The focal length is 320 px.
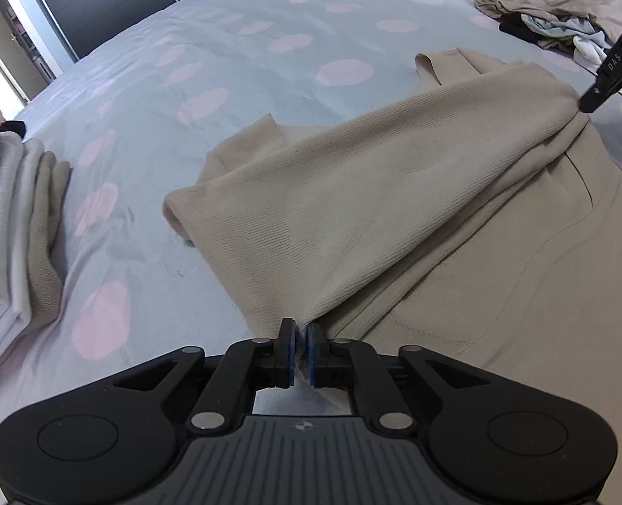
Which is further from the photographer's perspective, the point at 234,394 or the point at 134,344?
the point at 134,344

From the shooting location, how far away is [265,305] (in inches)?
6.37

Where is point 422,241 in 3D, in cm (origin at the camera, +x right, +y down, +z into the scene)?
(6.5, -0.6, 18.0)

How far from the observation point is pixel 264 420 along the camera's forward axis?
0.198 feet

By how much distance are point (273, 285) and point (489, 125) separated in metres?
0.21

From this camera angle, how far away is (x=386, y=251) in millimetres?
161

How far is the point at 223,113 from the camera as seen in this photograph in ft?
1.07

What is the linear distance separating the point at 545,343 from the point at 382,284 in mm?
111

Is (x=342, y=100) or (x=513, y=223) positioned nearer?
(x=513, y=223)

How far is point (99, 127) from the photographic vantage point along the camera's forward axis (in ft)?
1.33

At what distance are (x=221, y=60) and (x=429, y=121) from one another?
36.0cm

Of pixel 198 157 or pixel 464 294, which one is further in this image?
pixel 198 157

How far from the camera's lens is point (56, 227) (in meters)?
0.29

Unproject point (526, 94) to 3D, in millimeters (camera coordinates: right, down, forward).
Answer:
(207, -149, 226)

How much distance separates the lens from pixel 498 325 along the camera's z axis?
160 mm

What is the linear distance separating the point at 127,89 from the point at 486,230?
1.960ft

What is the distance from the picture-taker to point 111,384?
65 mm
